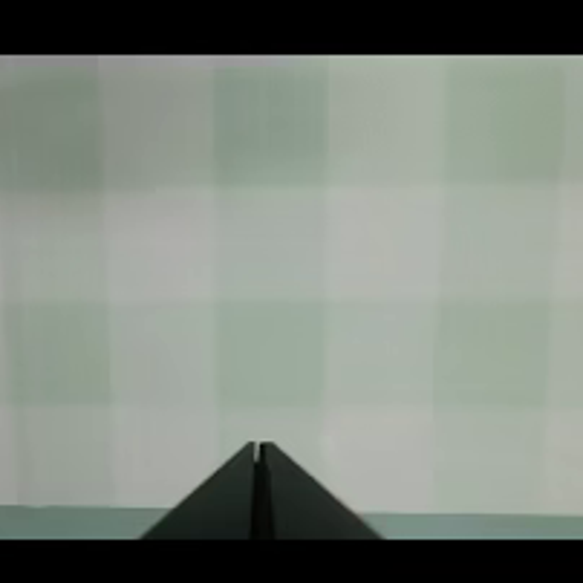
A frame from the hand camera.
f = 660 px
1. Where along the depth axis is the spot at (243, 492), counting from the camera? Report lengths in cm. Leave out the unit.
15.3
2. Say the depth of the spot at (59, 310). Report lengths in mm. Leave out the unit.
253
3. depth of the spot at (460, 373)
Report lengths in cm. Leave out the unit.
25.6
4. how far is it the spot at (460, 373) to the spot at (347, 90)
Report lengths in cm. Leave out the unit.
11.3
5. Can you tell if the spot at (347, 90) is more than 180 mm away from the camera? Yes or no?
Yes
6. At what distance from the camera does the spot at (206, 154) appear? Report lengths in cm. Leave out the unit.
24.7
